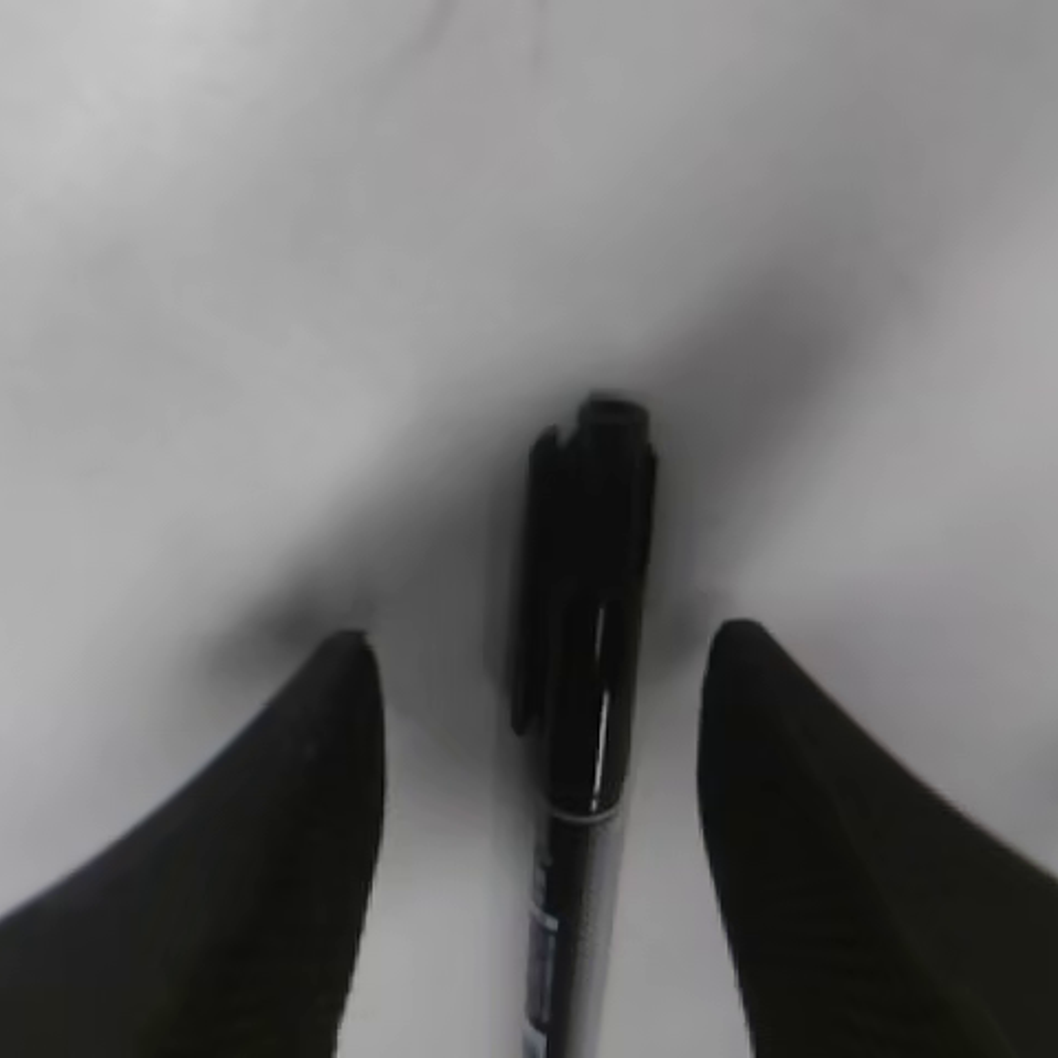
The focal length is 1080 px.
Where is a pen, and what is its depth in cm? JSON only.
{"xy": [589, 479], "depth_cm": 11.1}
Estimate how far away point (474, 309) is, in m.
0.112
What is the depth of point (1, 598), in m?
0.123
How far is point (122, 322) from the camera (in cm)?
11.1
